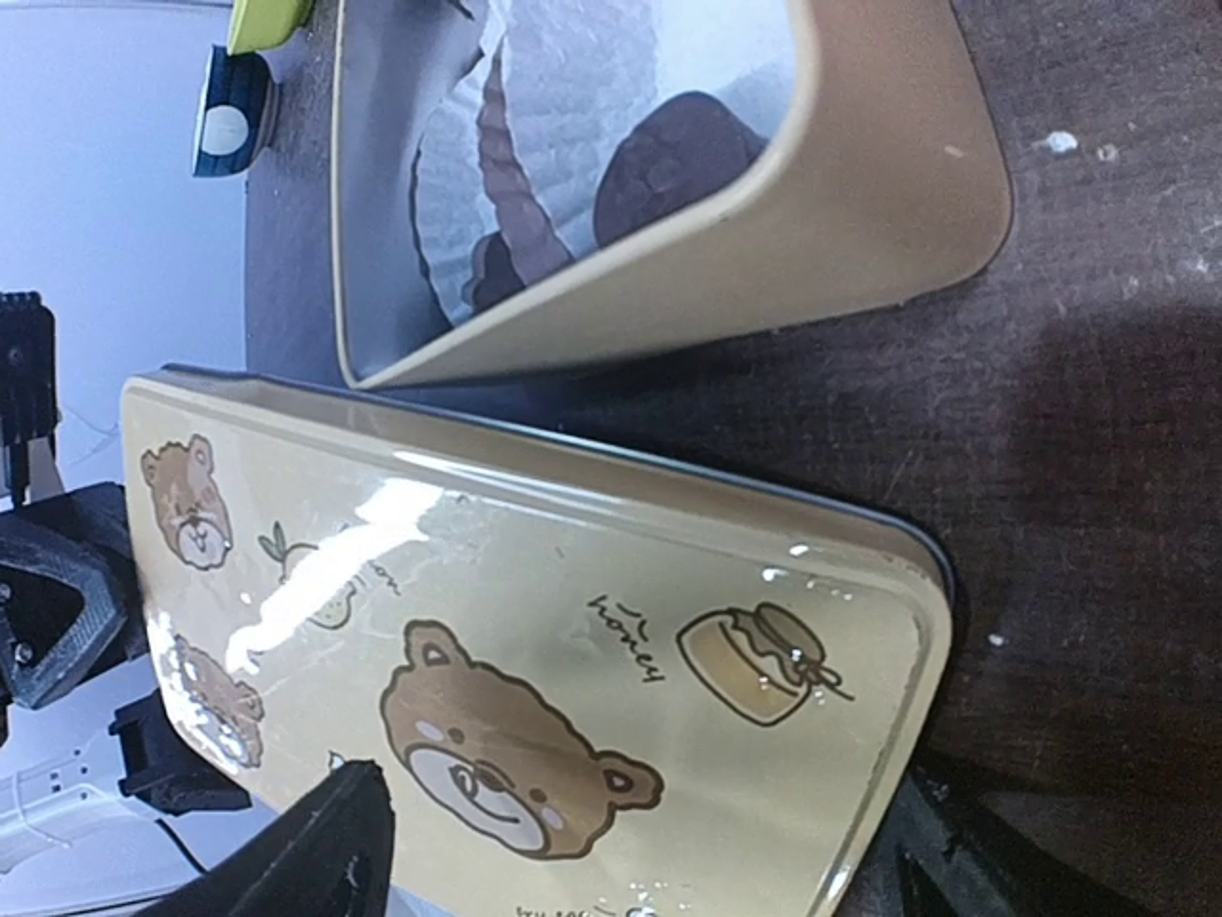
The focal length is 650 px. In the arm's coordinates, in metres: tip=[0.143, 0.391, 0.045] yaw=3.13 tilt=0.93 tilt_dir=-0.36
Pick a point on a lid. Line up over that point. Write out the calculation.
Lid: at (634, 682)
Going straight down, the gripper lands at: (658, 787)
Gap right in the image ≈ -0.003 m
Gap up in the image ≈ 0.020 m
Image right, in the arm's axes = (cos(yaw), sin(yaw)) = (cos(3.13), sin(3.13)) = (-1.000, 0.012)
Image up, in the arm's axes = (-sin(yaw), cos(yaw)) = (-0.012, -1.000)
Move = gap right × image right + gap up × image up = -0.003 × (-1.000, 0.012) + 0.020 × (-0.012, -1.000) = (0.003, -0.020) m
Target = tip + move = (0.143, 0.391) + (0.003, -0.020) = (0.146, 0.371) m
Distance to move = √(0.003² + (-0.020)²) = 0.02022 m
Lined up before moving (within 0.02 m)? 0.02022 ≥ 0.02, so no
